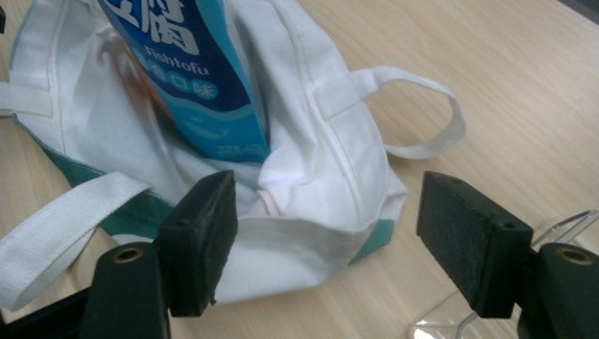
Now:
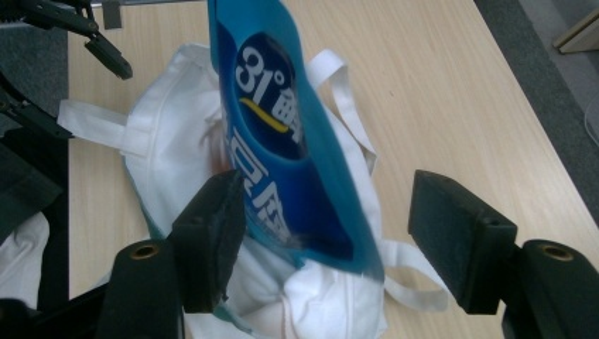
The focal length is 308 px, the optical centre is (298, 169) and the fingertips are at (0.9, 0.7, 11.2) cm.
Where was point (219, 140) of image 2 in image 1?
[128, 60]
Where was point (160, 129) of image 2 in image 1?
[61, 84]
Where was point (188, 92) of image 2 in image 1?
[77, 28]
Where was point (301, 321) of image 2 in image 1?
[290, 205]
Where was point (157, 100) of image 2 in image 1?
[45, 50]
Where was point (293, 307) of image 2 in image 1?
[275, 195]
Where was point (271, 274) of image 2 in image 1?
[244, 184]
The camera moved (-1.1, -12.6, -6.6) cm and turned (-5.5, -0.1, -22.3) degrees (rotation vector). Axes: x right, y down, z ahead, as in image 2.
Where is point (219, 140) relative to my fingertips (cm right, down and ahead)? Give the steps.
Same point in image 1: (128, 60)
Lens distortion: small
Without the rotation = (128, 60) rotated by (5.5, 0.1, 22.3) degrees = (183, -34)
Shift in y = -34 - 140 = -174 px
Pixels from centre = -34 - 169 = -203 px
Depth = (focal length · move down - pixels from centre · move ahead) / shift = (308 · (-12.6) - (-203) · (-6.6)) / (-174) = (-3880.8 - 1339.8) / (-174) = -5220.6 / (-174) = 30.0 cm
Right of the camera = (x - centre x) · depth / focal length = (219 - 298) · 30.0 / 308 = -7.7 cm
Down from the camera = (y - centre y) · depth / focal length = (140 - 169) · 30.0 / 308 = -2.8 cm
Offset = (right, down, depth) - fingertips = (-7.7, -2.8, 30.0) - (0.9, 0.7, 11.2) = (-8.6, -3.5, 18.8) cm
Between the fingers? no
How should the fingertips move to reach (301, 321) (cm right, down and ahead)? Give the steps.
Same point in image 1: (290, 205)
Lens distortion: small
Without the rotation = (290, 205) rotated by (5.5, 0.1, 22.3) degrees = (283, 170)
Shift in y = 170 - 321 = -151 px
Pixels from centre = 170 - 169 = 1 px
Depth = (focal length · move down - pixels from centre · move ahead) / shift = (308 · (-12.6) - 1 · (-6.6)) / (-151) = (-3880.8 - (-6.6)) / (-151) = -3874.2 / (-151) = 25.7 cm
Right of the camera = (x - centre x) · depth / focal length = (301 - 298) · 25.7 / 308 = 0.3 cm
Down from the camera = (y - centre y) · depth / focal length = (321 - 169) · 25.7 / 308 = 12.7 cm
Offset = (right, down, depth) - fingertips = (0.3, 12.7, 25.7) - (0.9, 0.7, 11.2) = (-0.6, 12.0, 14.5) cm
Between the fingers? no
